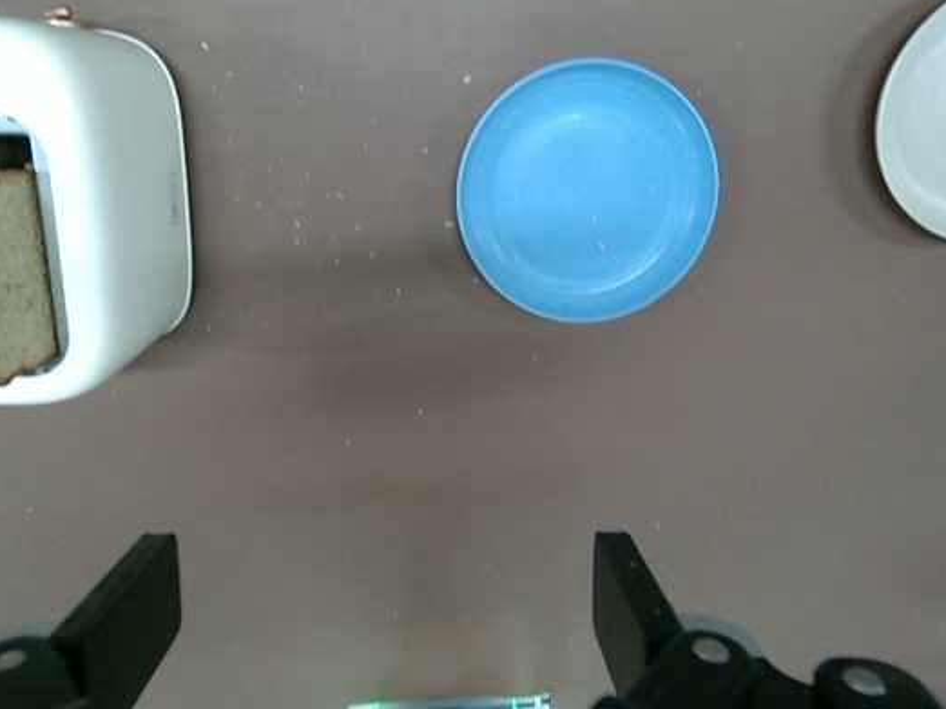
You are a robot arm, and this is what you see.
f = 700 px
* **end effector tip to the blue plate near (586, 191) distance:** 42 cm
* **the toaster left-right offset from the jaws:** 19 cm to the left
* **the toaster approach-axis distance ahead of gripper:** 22 cm
